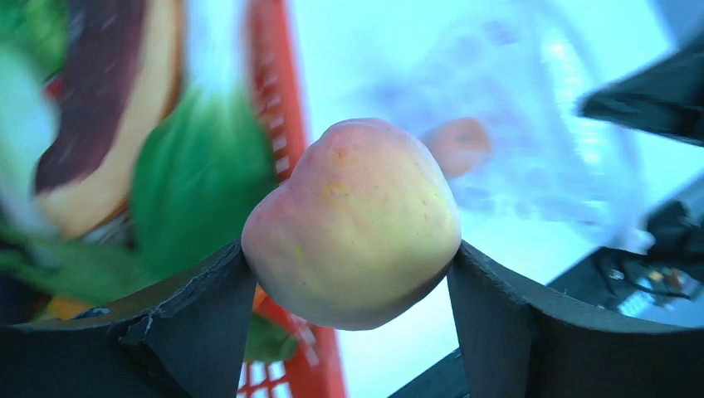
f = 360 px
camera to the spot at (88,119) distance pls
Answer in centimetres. Roughly 26.1 cm from the viewpoint.
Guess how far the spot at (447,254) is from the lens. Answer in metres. 0.116 m or so.
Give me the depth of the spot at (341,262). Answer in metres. It's roughly 0.103 m from the lens.
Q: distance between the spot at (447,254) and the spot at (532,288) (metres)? Somewhere around 0.030 m.
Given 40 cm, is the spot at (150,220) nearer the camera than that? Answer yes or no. yes
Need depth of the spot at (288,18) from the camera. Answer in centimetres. That's 24.2 cm.
